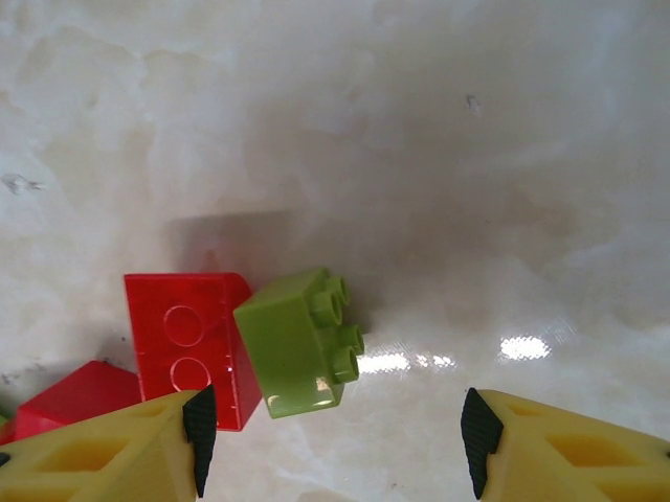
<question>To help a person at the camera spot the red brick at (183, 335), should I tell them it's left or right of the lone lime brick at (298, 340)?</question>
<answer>left</answer>
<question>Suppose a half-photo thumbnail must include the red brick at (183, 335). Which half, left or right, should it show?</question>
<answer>left</answer>
